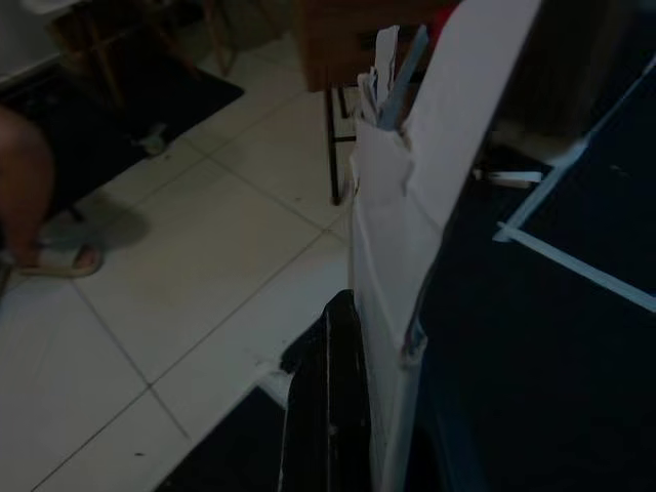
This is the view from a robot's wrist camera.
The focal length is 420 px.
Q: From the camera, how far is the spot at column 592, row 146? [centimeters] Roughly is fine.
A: 114
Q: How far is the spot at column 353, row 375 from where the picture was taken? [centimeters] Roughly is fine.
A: 7
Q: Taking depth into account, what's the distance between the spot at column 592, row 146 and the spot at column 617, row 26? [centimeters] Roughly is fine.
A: 33
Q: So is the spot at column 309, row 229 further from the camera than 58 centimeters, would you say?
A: Yes.
